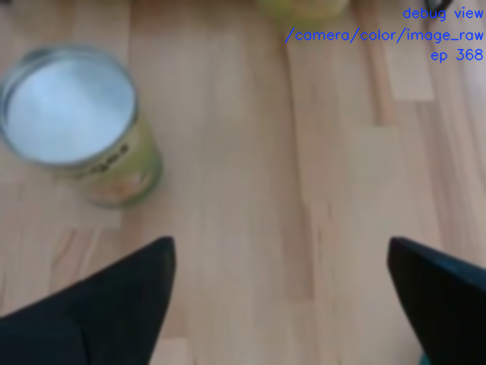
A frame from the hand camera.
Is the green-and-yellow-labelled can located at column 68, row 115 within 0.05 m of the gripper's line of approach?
no

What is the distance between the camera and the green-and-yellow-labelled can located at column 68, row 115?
around 0.163 m

